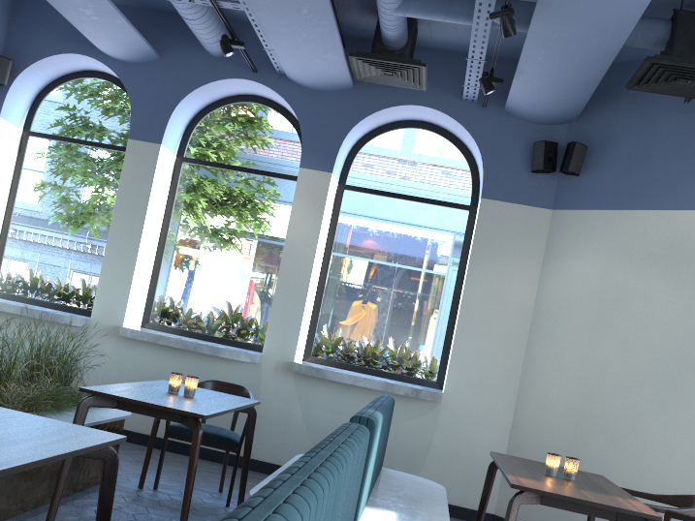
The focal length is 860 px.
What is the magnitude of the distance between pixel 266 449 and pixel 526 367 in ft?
7.59

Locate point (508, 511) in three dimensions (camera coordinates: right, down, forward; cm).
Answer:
(77, 120, 412)

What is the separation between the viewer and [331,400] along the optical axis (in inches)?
289

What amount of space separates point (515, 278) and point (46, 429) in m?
5.05

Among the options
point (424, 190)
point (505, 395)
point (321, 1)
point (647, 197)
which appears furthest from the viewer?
point (424, 190)

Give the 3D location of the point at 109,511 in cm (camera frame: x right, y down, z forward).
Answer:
(-88, 93, 310)

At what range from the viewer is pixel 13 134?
324 inches

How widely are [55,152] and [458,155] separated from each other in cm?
390

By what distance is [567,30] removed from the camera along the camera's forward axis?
5.40 m

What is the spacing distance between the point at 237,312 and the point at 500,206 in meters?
2.57

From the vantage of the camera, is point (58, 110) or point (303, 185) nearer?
point (303, 185)

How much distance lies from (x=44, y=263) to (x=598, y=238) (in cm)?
512

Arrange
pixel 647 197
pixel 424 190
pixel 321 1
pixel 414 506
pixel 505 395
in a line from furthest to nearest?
pixel 424 190 → pixel 505 395 → pixel 647 197 → pixel 321 1 → pixel 414 506

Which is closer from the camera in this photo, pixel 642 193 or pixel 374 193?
pixel 642 193

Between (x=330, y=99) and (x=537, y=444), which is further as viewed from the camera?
(x=330, y=99)

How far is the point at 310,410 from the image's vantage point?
7354 millimetres

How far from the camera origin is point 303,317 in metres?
7.49

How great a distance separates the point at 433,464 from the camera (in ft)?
23.7

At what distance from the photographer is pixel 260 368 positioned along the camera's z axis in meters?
7.43

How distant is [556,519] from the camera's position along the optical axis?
667 cm

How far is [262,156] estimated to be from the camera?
8.16 m

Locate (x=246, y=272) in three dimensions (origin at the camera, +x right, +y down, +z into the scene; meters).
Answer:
(-0.95, 0.11, 8.05)

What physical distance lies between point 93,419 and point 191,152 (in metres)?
3.63
